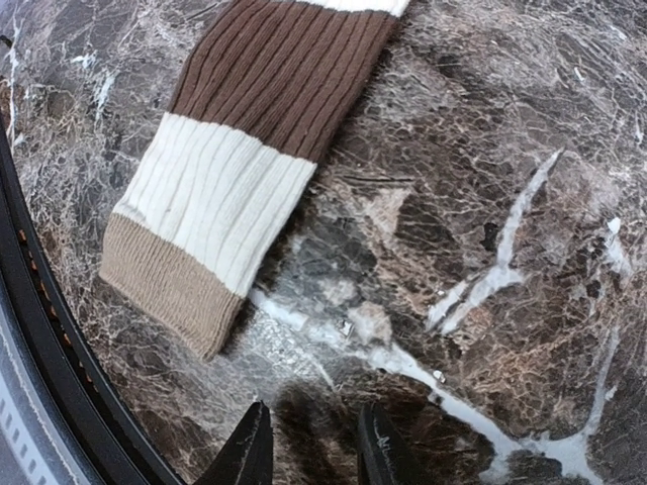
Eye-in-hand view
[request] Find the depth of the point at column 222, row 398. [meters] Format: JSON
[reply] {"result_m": 0.108}
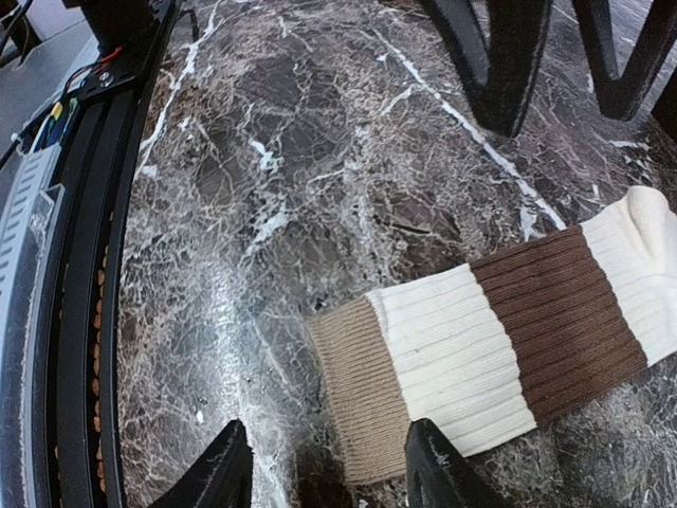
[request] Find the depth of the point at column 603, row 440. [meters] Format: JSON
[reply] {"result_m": 0.105}
